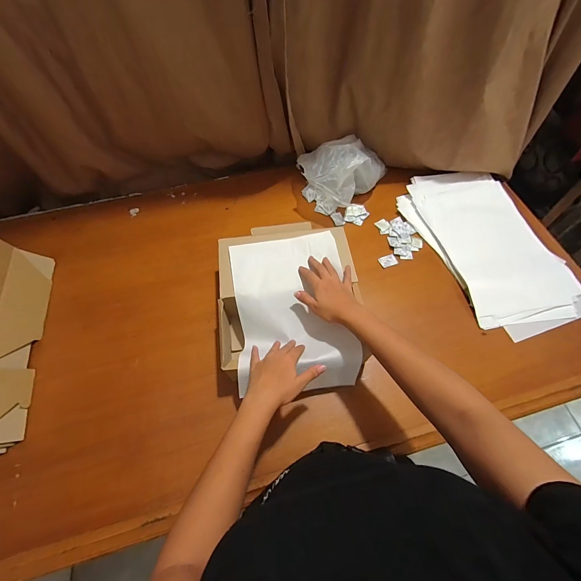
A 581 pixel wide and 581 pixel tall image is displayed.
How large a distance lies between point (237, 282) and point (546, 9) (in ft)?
2.593

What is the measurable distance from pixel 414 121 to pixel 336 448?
71.2 centimetres

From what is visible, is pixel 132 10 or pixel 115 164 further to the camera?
pixel 115 164

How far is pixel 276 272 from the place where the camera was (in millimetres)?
587

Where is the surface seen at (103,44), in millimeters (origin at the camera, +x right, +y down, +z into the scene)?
(-328, -432, 518)

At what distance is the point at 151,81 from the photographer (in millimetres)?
598

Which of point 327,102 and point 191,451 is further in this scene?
point 327,102

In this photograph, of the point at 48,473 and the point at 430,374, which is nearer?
the point at 430,374

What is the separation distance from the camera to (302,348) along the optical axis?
21.17 inches

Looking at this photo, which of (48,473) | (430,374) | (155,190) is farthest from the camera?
(155,190)

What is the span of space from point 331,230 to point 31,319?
672 mm

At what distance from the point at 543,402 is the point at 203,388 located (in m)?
0.655

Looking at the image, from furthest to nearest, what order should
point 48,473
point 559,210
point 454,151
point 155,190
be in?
point 559,210
point 155,190
point 454,151
point 48,473

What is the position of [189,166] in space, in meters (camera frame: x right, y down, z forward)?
(-0.294, -0.361, 0.858)

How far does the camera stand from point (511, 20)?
511 mm

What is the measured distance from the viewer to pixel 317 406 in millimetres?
563

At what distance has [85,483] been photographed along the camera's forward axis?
1.736 feet

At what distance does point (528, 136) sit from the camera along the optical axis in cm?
76.8

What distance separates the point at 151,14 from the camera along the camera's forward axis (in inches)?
19.32

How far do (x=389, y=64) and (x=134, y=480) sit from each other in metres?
0.928

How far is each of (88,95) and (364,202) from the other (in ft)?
2.198

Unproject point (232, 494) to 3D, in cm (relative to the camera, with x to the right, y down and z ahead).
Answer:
(-6.7, 23.5, 33.9)

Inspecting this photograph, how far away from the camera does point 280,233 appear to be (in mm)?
625
